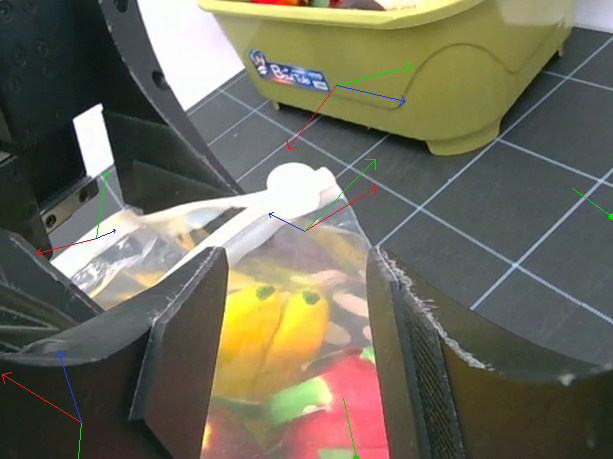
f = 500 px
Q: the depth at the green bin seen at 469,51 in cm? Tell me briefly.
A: The distance between the lens and the green bin seen at 469,51 is 39.9 cm.
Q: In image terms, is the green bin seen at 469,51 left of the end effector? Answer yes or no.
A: No.
